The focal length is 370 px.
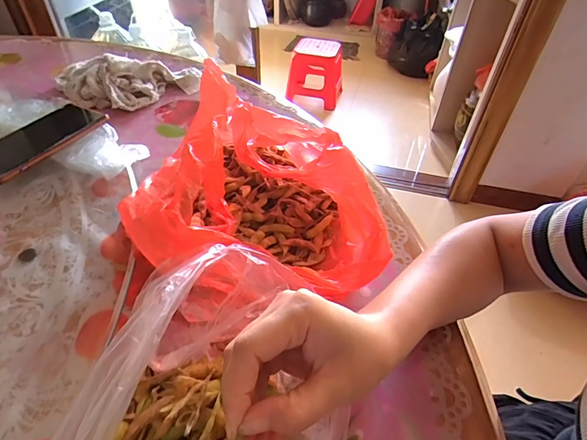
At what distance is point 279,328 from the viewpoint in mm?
198

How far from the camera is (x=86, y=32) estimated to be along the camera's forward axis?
170.2 cm

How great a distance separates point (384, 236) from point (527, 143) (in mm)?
1279

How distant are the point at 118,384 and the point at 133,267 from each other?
0.567ft

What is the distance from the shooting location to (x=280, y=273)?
0.296 meters

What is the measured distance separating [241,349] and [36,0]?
193.1 centimetres

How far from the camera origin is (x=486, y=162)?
1.459 metres

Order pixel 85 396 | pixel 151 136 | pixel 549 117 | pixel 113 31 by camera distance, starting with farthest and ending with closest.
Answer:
pixel 113 31 → pixel 549 117 → pixel 151 136 → pixel 85 396

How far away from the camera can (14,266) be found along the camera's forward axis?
0.366 metres

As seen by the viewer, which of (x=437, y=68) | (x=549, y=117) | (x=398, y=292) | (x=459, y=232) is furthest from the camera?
(x=437, y=68)

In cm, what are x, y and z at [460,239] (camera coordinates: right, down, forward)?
(15.2, 1.8, 34.1)

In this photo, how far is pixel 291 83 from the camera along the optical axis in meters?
2.223

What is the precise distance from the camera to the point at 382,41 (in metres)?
2.557

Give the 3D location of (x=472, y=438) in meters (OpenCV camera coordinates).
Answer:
(0.135, 0.165, 0.282)

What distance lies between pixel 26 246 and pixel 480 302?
44.7 cm

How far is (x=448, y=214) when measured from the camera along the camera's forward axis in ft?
5.163

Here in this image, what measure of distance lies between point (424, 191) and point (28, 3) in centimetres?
181.1

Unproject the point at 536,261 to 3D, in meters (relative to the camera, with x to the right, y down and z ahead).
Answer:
(0.199, 0.034, 0.308)

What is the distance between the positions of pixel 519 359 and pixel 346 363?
115.8 cm

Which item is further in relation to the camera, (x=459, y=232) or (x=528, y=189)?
(x=528, y=189)

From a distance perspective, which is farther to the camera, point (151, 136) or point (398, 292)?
point (151, 136)

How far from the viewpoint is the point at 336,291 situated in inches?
13.30
